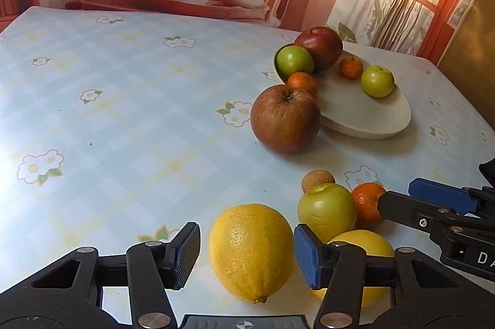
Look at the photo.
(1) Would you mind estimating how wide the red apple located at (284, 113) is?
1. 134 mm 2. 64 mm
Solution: 2
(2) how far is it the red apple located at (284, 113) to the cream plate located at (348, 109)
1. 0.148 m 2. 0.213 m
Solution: 1
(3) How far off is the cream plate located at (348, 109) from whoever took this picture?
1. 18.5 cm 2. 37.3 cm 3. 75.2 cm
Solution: 2
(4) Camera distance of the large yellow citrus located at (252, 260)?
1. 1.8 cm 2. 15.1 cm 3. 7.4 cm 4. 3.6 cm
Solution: 2
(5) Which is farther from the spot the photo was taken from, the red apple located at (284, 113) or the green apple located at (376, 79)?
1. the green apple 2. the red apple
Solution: 1
